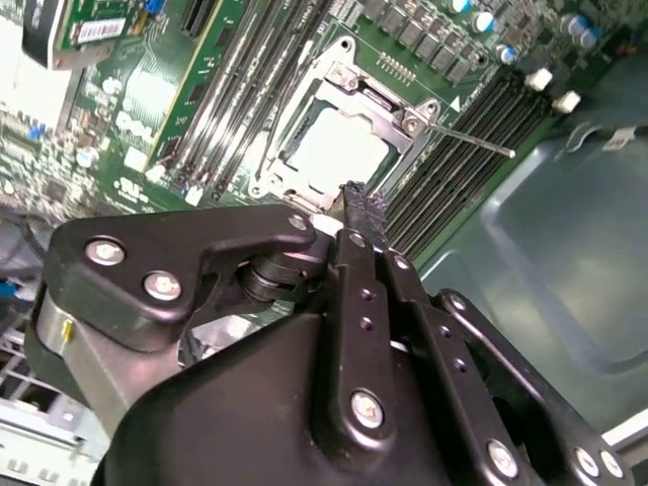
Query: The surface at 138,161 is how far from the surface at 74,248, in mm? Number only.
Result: 181
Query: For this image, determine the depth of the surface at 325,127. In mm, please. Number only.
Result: 212
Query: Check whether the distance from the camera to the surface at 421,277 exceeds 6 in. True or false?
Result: true
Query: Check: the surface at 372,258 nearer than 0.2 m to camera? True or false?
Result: true
